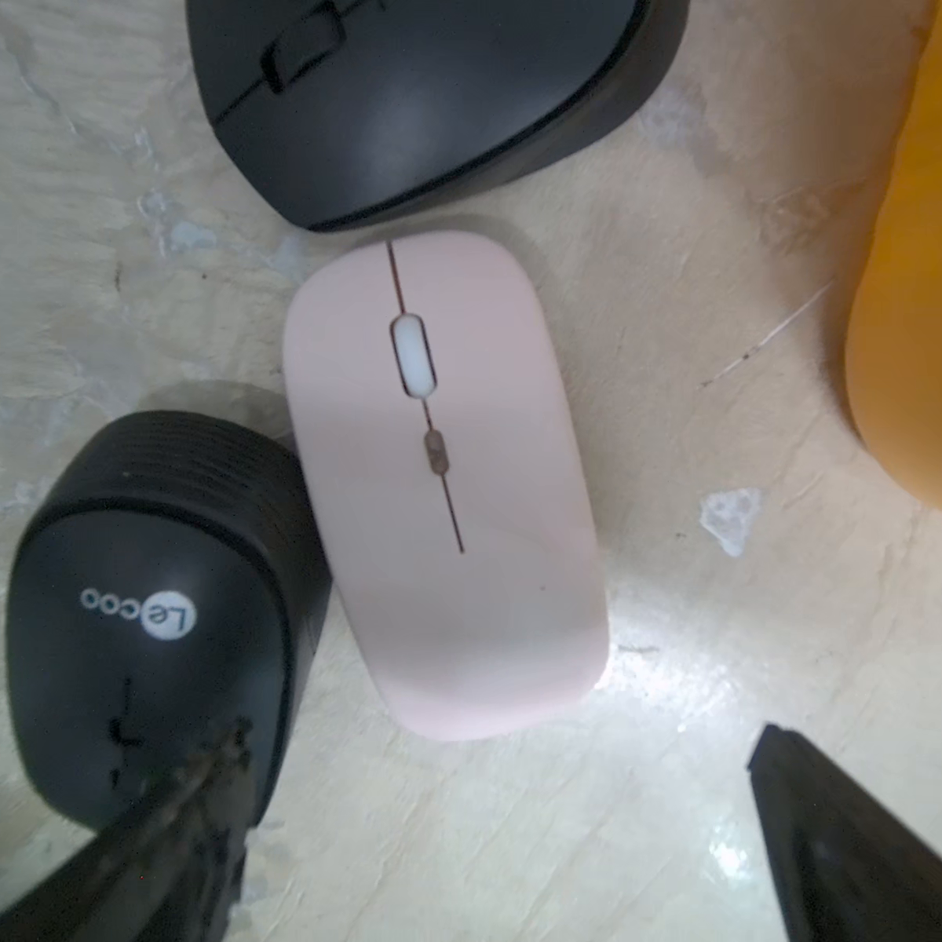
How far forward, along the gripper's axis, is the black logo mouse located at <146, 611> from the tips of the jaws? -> approx. 14 mm
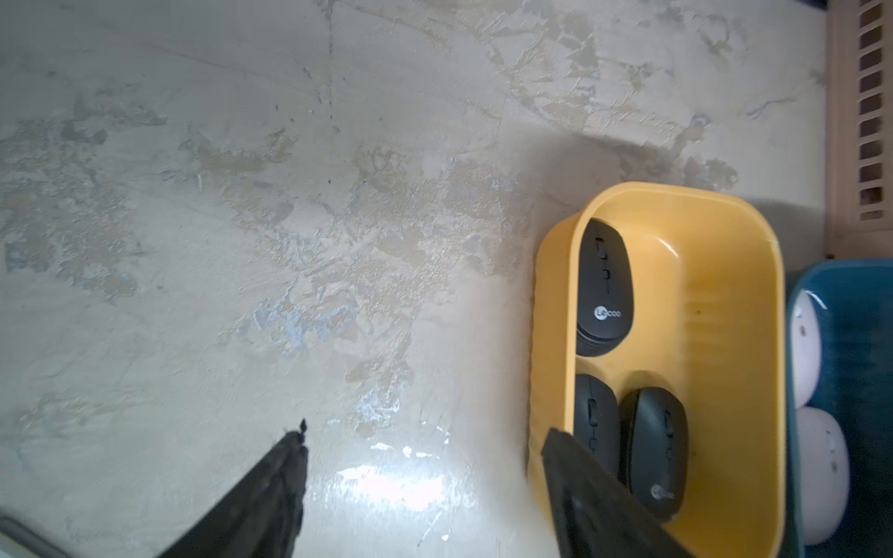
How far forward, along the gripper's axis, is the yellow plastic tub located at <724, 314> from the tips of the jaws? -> approx. 140 mm
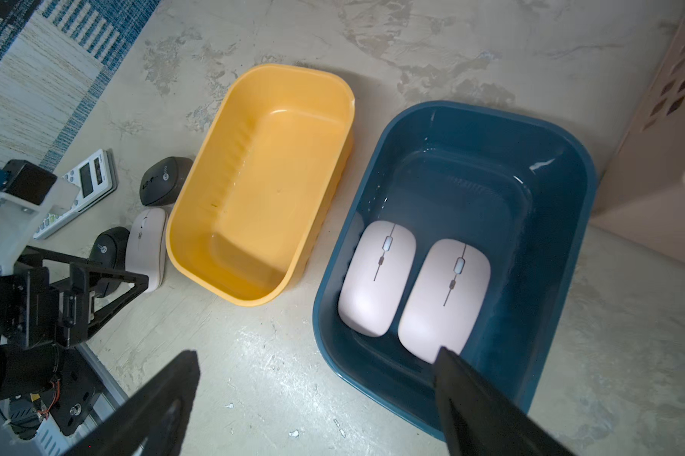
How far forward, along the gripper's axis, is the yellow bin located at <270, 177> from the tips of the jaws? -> approx. 271 mm
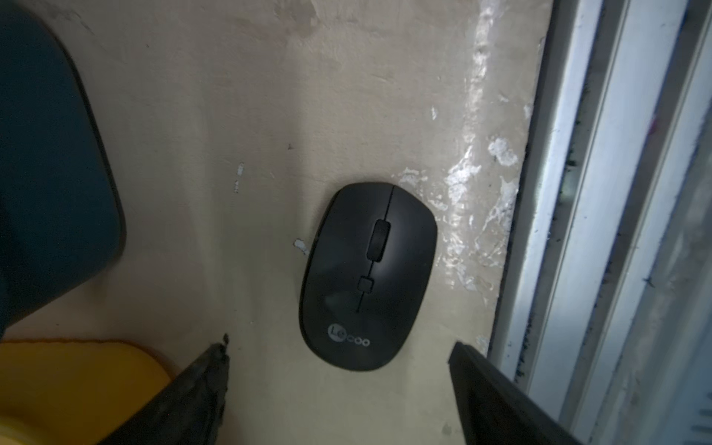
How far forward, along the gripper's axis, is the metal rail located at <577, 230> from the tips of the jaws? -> approx. 42 mm
